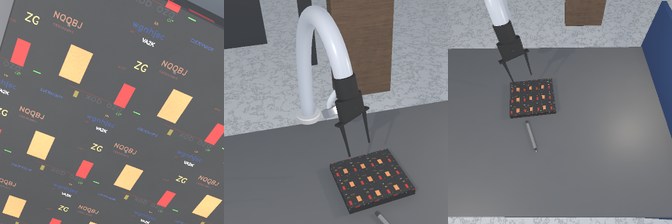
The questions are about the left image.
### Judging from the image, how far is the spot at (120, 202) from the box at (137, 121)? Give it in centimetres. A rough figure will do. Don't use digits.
six centimetres

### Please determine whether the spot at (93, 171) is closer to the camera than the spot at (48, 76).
no

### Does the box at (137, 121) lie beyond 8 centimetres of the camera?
yes

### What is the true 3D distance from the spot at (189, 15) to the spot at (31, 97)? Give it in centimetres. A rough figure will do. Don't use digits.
eight centimetres

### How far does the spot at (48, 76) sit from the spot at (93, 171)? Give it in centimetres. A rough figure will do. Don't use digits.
six centimetres

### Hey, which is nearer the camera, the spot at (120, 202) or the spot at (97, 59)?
the spot at (97, 59)

